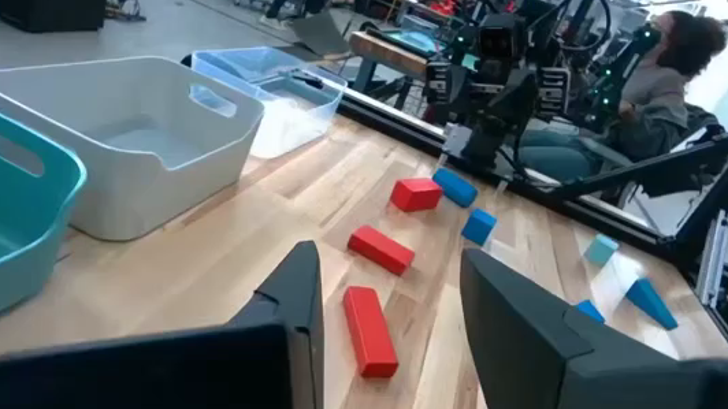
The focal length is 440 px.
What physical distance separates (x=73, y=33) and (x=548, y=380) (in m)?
3.857

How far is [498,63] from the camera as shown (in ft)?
1.866

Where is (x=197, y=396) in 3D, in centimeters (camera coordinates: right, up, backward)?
(-1.5, -1.7, -4.0)

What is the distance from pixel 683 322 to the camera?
0.533 m

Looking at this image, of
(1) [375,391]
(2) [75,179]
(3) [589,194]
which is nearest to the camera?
(2) [75,179]

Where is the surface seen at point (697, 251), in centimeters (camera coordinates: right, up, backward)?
(53.0, -7.4, -67.6)

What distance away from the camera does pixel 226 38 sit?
13.735 ft

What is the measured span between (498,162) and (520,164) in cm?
3.8

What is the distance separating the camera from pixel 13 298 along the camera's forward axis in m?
0.252

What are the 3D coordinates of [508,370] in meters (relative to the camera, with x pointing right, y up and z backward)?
(0.024, -0.027, -0.073)

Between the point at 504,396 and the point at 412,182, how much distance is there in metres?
0.472

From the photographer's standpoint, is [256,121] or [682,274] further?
[682,274]

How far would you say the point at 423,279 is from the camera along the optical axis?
1.393 ft

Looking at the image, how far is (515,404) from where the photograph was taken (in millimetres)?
71

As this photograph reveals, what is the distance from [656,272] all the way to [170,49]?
3639 millimetres

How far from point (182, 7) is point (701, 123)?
182.53 inches

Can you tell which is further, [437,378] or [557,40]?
[557,40]

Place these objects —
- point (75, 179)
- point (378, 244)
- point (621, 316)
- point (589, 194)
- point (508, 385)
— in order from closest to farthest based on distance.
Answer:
point (508, 385) → point (75, 179) → point (378, 244) → point (621, 316) → point (589, 194)

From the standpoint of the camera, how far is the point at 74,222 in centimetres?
32.5

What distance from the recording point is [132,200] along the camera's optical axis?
1.035 feet

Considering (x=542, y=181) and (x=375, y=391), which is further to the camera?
(x=542, y=181)

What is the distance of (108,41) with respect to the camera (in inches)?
124.23

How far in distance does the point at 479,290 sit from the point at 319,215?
1.249 feet
